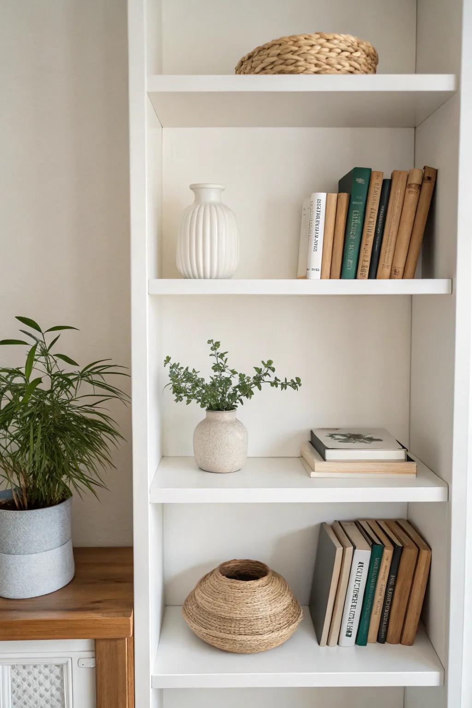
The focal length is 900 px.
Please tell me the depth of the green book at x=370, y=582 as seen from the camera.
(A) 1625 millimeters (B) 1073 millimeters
A
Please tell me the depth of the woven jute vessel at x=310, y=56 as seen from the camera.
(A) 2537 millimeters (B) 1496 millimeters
B
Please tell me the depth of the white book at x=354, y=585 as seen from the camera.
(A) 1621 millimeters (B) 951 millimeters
A
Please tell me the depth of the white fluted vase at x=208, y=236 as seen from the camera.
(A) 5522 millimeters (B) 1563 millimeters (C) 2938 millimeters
B
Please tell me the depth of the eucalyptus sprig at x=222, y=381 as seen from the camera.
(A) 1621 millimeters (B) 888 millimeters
A
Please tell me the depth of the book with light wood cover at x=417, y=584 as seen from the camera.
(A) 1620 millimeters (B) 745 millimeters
A
